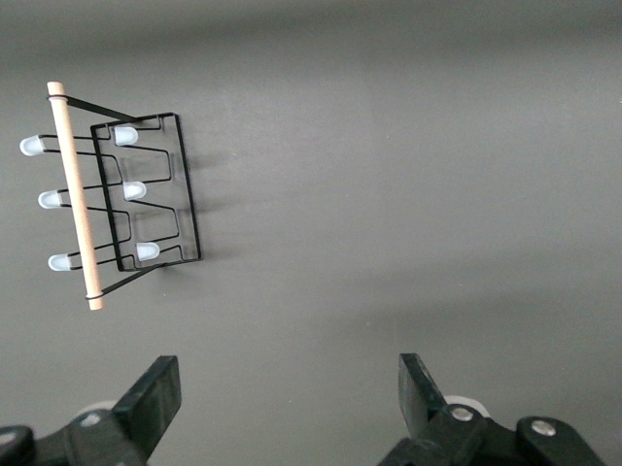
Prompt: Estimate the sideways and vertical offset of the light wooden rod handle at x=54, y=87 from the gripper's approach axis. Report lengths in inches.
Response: 10.5 to the left and 7.9 up

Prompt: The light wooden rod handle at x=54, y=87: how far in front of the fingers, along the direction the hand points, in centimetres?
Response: 25.2

